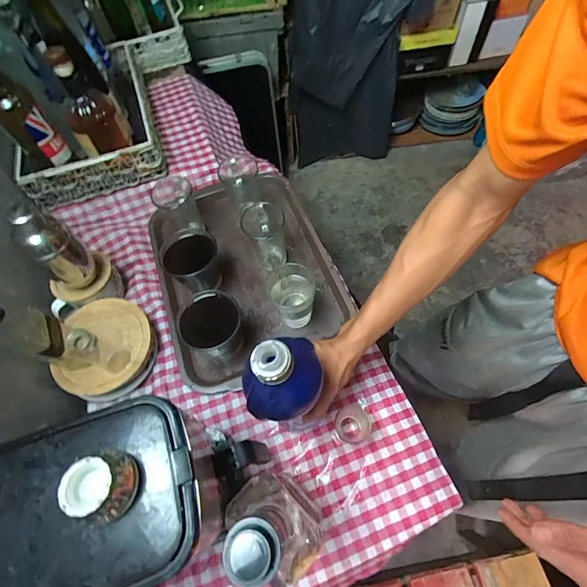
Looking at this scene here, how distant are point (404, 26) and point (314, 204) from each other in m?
0.702

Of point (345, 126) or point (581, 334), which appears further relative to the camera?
point (345, 126)

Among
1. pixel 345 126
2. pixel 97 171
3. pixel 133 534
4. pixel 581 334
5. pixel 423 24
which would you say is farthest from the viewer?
pixel 345 126

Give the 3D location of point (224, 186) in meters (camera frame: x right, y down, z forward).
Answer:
(-0.144, -0.224, 0.711)

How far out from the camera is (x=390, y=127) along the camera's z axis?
1605 mm

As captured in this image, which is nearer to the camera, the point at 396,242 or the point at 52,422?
the point at 52,422

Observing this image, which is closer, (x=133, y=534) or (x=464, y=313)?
(x=133, y=534)

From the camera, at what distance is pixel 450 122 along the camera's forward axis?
158.6 cm

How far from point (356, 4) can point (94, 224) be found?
3.512 ft

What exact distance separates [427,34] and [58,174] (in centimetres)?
131.2

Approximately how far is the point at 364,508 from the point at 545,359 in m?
0.293

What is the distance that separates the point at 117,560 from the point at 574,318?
0.450 metres

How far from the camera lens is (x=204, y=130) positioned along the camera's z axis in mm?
765

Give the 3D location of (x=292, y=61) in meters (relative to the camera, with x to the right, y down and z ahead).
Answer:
(-0.003, -0.829, 1.218)

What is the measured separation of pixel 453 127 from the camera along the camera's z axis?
5.237 feet

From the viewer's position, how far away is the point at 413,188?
156.9cm

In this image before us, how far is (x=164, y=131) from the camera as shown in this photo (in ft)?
2.516

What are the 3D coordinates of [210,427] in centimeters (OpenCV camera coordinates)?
(-12.4, 20.0, 50.8)

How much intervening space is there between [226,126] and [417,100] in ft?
3.523

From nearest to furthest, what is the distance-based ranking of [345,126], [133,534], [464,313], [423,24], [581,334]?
1. [133,534]
2. [581,334]
3. [464,313]
4. [423,24]
5. [345,126]

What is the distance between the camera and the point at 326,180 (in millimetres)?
1611

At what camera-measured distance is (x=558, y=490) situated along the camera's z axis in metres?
0.382

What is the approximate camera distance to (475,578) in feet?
2.021
